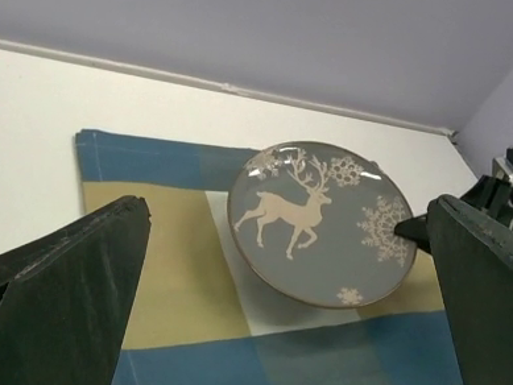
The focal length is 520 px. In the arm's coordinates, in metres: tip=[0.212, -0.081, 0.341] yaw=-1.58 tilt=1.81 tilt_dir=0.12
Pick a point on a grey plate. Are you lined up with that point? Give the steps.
Grey plate: at (314, 210)
Going straight down, the gripper lands: below the image
Error right in the image ≈ 0.138 m
Error up in the image ≈ 0.308 m
Image right, in the arm's axes = (cos(yaw), sin(yaw)) = (cos(-1.58), sin(-1.58)) = (-0.009, -1.000)
Image up, in the arm's axes = (-sin(yaw), cos(yaw)) = (1.000, -0.009)
Move = error right · image right + error up · image up = 0.138 · (-0.009, -1.000) + 0.308 · (1.000, -0.009) = (0.307, -0.141) m
New position = tip + move = (0.212, -0.081) + (0.307, -0.141) = (0.519, -0.222) m
Distance to move = √(0.307² + (-0.141)²) = 0.338 m
Lined up (within 0.02 m)? 0.338 ≥ 0.02, so no
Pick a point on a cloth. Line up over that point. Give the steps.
Cloth: at (227, 361)
Going straight down, the gripper lands: below the image
Error right in the image ≈ 0.088 m
Error up in the image ≈ 0.157 m
Image right, in the arm's axes = (cos(yaw), sin(yaw)) = (cos(-1.58), sin(-1.58)) = (-0.009, -1.000)
Image up, in the arm's axes = (-sin(yaw), cos(yaw)) = (1.000, -0.009)
Move = error right · image right + error up · image up = 0.088 · (-0.009, -1.000) + 0.157 · (1.000, -0.009) = (0.156, -0.089) m
New position = tip + move = (0.212, -0.081) + (0.156, -0.089) = (0.368, -0.170) m
Distance to move = √(0.156² + (-0.089)²) = 0.180 m
Lined up before the move (within 0.02 m)? 0.180 ≥ 0.02, so no
